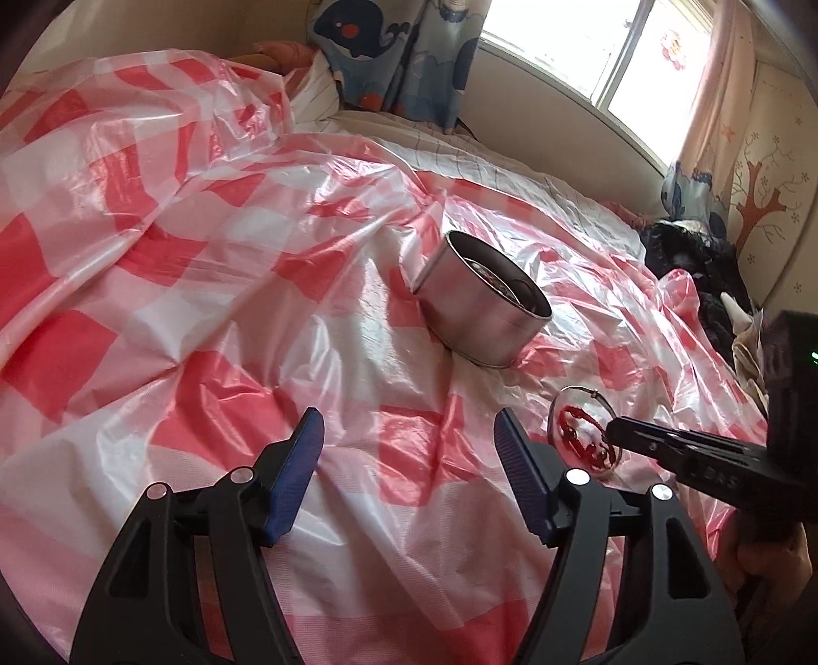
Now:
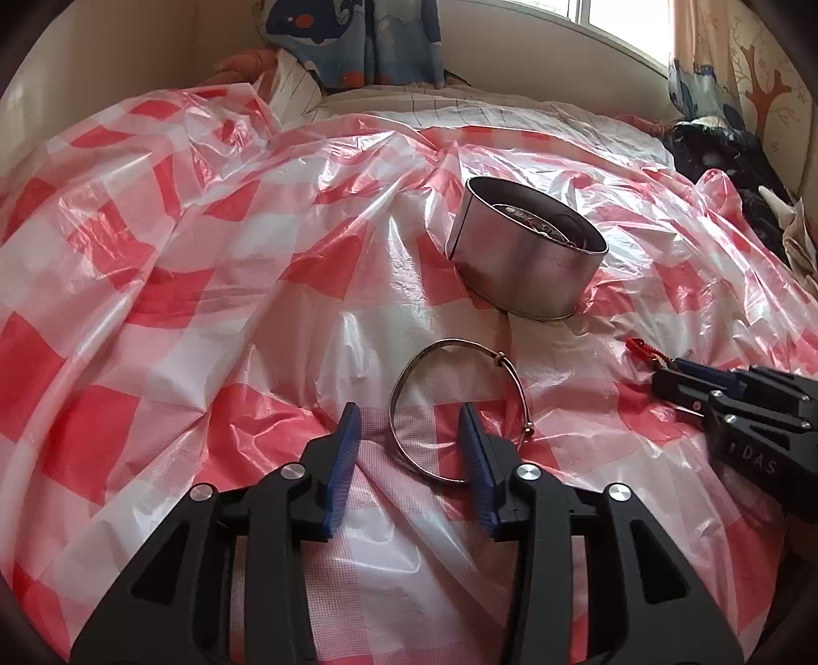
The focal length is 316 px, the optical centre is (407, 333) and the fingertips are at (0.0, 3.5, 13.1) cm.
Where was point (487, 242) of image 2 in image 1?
[449, 288]
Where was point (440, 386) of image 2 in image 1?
[387, 396]
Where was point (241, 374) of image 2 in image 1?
[218, 343]
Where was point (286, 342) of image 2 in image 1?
[263, 327]
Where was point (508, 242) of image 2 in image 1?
[467, 292]
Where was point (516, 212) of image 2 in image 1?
[481, 269]
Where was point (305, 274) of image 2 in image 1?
[293, 273]
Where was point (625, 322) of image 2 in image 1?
[553, 384]
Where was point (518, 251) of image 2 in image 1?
[474, 302]
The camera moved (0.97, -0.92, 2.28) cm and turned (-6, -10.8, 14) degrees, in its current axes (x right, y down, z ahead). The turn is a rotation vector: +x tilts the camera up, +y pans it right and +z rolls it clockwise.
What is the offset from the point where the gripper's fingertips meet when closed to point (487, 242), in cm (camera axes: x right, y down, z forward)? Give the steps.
In image 1: (449, 288)
Lens distortion: too large to triangulate
Depth ≈ 15.7 cm
Right of the camera ≈ 4.2 cm
Down from the camera ≈ -4.8 cm
Offset = (right, down, depth) - fingertips = (4.2, -4.8, 15.7) - (0.0, 3.5, 13.1) = (4.2, -8.3, 2.6) cm
Would closing now pinch that exact spot? no
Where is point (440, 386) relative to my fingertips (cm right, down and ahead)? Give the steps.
In image 1: (387, 396)
Lens distortion: small
Without the rotation = (387, 396) rotated by (6, 10.8, -14) degrees = (458, 359)
Disparity in y = 359 - 386 = -27 px
Pixels from centre = 359 - 333 = 26 px
Depth = (focal length · move down - pixels from centre · move ahead) / disparity = (316 · (-0.92) - 26 · 2.28) / (-27) = (-290.72 - 59.28) / (-27) = -350 / (-27) = 13.0 cm
Right of the camera = (x - centre x) · depth / focal length = (440 - 407) · 13.0 / 316 = 1.4 cm
Down from the camera = (y - centre y) · depth / focal length = (386 - 333) · 13.0 / 316 = 2.2 cm
Offset = (right, down, depth) - fingertips = (1.4, 2.2, 13.0) - (0.0, 3.5, 13.1) = (1.4, -1.3, -0.1) cm
Would closing now pinch that exact spot? maybe
